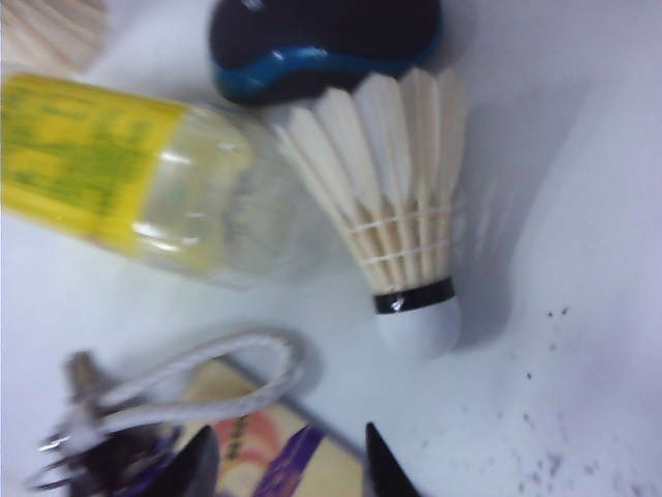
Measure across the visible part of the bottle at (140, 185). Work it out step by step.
Real span ~ 5.2 cm
Edge pixels: (128, 255), (156, 99)
Apparent span = sqrt((156 - 128)**2 + (255 - 99)**2) = 158 px
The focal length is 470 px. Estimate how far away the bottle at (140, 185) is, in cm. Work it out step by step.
Distance = focal length * real span / apparent span = 470 * 5.2 / 158 = 15.5 cm
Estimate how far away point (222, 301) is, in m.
0.190
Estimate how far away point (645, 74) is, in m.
0.167
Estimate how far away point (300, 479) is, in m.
0.160
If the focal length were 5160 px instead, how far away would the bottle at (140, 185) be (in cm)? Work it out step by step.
Distance = focal length * real span / apparent span = 5160 * 5.2 / 158 = 169.8 cm
